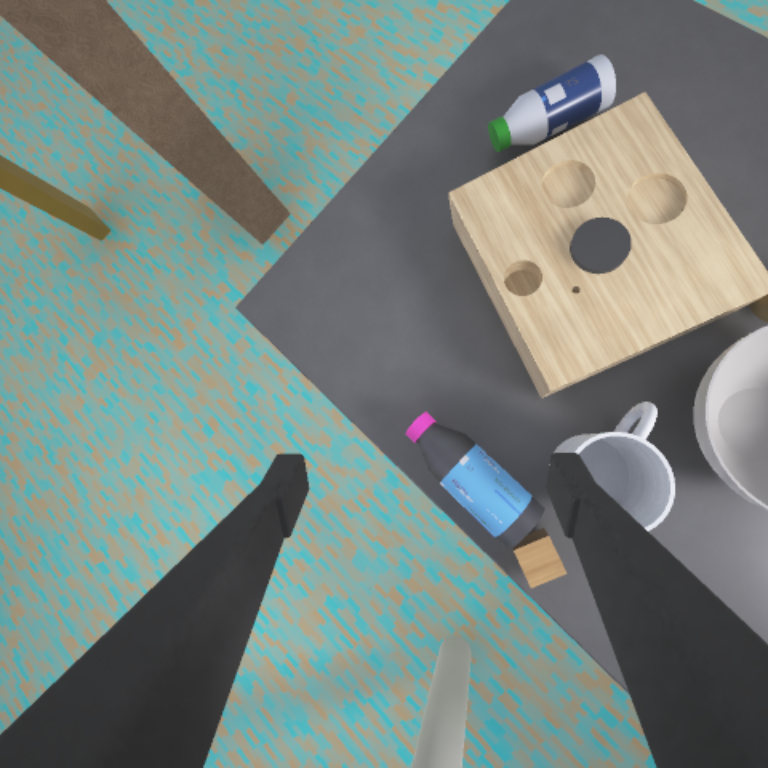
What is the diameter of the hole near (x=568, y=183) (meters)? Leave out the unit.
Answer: 0.048
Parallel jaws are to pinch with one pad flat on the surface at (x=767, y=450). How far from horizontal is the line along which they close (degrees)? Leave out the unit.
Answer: 90
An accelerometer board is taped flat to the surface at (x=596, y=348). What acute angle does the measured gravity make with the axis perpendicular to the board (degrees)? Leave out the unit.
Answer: 0
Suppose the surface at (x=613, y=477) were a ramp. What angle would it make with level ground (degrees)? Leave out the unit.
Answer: 0
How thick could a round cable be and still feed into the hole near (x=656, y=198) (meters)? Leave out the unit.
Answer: 0.049
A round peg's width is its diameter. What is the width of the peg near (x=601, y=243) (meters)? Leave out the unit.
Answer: 0.049
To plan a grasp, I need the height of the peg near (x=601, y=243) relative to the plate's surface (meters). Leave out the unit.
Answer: 0.008
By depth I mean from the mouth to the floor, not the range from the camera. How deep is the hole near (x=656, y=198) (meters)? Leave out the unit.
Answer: 0.007
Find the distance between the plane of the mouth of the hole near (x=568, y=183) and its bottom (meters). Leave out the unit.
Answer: 0.009
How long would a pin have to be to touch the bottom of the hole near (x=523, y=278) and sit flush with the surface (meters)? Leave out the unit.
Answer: 0.023
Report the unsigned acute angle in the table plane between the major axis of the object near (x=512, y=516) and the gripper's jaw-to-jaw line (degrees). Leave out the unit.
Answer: 44
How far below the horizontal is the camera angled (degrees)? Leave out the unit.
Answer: 73
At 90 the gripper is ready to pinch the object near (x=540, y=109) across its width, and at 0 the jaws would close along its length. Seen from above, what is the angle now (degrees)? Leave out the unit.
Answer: 23
